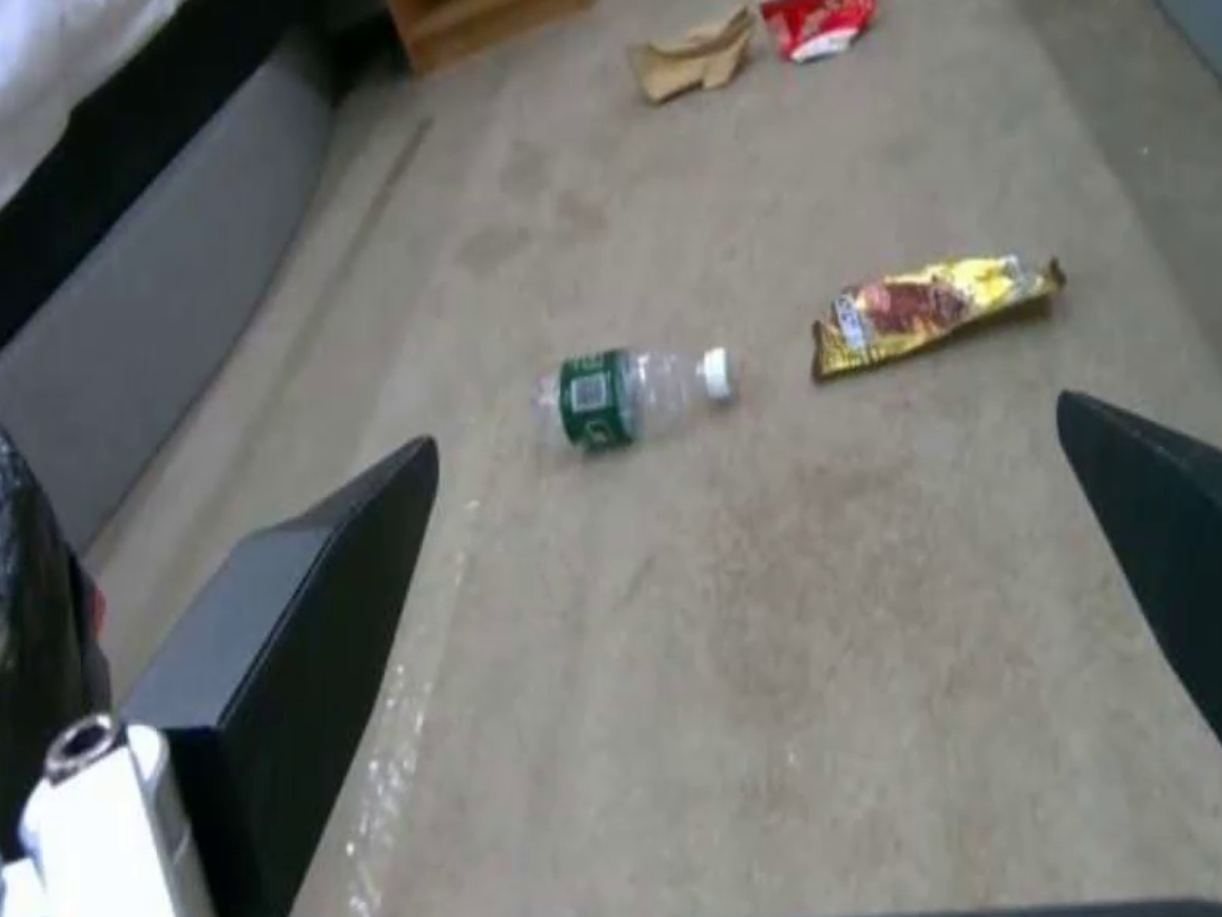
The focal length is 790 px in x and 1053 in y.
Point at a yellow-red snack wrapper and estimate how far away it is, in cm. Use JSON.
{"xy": [887, 320], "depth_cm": 66.3}
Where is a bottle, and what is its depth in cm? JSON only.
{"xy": [607, 399], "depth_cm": 66.9}
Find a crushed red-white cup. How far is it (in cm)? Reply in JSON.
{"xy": [817, 7], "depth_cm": 103.8}
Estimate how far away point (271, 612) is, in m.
0.084
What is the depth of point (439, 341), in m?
0.923
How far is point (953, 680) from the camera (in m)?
0.467
